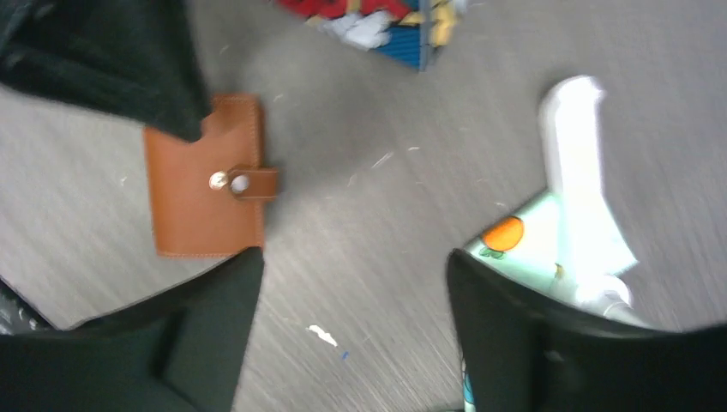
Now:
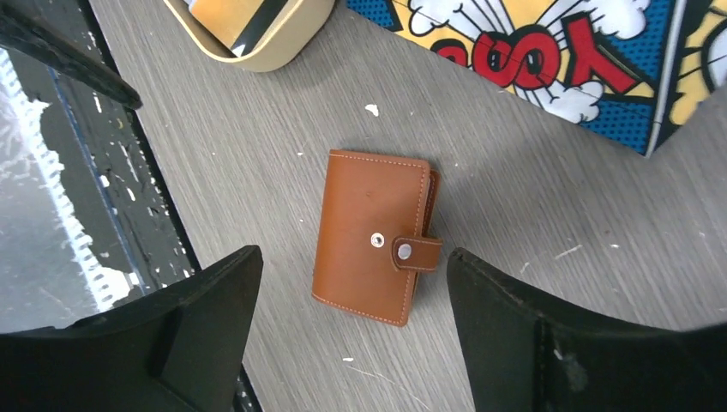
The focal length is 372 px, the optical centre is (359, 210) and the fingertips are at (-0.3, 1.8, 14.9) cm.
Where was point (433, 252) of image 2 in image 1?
[271, 180]
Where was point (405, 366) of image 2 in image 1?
[269, 295]
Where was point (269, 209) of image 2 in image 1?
[76, 175]
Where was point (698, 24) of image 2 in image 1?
out of view
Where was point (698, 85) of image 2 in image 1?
[449, 12]
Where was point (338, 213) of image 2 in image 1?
[168, 161]
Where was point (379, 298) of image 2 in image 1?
[232, 234]
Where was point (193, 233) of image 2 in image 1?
out of view
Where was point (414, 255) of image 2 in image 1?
[252, 185]
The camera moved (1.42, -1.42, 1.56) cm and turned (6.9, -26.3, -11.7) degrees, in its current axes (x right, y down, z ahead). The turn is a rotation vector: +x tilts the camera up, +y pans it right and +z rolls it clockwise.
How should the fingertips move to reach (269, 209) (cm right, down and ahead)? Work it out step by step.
In image 1: (76, 175)
Lens distortion: small, but the point shifts too little to triangulate reliably
Estimated depth ≈ 28.8 cm
Right of the camera = (x − centre x) × depth ÷ focal length = (269 − 359) × 28.8 ÷ 372 = -7.0 cm
Down from the camera = (y − centre y) × depth ÷ focal length = (209 − 210) × 28.8 ÷ 372 = -0.1 cm
Offset = (right, down, depth) − fingertips = (-7.0, -0.1, 28.8) − (-0.3, 1.8, 14.9) = (-6.7, -1.9, 13.9) cm
If I closed now, would that point be between the fingertips? no
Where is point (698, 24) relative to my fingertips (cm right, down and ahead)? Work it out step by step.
In image 1: out of view, so can't triangulate
Estimated depth ≈ 18.3 cm
Right of the camera ≈ 16.9 cm
Down from the camera ≈ -9.2 cm
Offset = (right, down, depth) − fingertips = (16.9, -9.2, 18.3) − (-0.3, 1.8, 14.9) = (17.2, -11.0, 3.4) cm
If I closed now, would that point be between the fingertips? no
